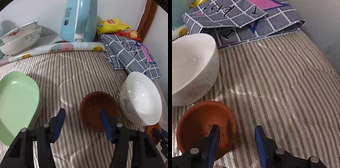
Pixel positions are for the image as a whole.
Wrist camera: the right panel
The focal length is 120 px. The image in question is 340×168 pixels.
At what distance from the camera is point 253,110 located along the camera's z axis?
0.150 m

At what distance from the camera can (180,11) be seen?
0.902 ft

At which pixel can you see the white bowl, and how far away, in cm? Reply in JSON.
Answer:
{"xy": [180, 71], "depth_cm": 17.2}

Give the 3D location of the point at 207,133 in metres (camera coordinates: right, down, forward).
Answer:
(-0.059, 0.061, 0.127)

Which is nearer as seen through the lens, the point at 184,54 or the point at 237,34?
the point at 184,54

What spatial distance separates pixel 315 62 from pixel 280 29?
0.097 metres

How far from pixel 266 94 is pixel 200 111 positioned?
0.089 m

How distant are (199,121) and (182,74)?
9.6cm

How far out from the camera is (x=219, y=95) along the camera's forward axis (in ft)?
0.541

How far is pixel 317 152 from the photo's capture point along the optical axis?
11.4 cm

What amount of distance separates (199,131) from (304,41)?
257 millimetres

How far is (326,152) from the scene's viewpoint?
112 millimetres

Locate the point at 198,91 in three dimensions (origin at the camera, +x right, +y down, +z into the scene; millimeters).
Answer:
(-67, 8, 126)

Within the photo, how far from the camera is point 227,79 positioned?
18.1cm

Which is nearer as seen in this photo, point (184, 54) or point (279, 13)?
point (184, 54)

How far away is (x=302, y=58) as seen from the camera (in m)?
0.204

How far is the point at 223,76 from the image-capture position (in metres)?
0.185

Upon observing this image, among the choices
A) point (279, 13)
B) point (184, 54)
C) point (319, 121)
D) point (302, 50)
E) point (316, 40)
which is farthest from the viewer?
point (316, 40)
